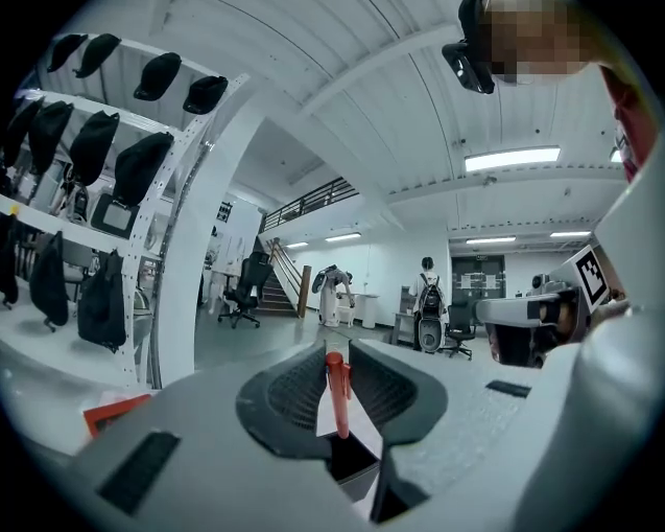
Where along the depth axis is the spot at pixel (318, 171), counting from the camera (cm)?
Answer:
Roughly 574.2 centimeters.
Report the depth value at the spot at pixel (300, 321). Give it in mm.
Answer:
Roughly 3183 millimeters.
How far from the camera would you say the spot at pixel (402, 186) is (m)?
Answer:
Roughly 2.417 meters.
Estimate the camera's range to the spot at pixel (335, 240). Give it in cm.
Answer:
Roughly 481.6 centimeters.
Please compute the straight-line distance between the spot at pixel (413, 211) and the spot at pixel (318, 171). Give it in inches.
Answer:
Roughly 171.5 inches.
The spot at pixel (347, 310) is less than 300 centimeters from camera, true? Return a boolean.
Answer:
False
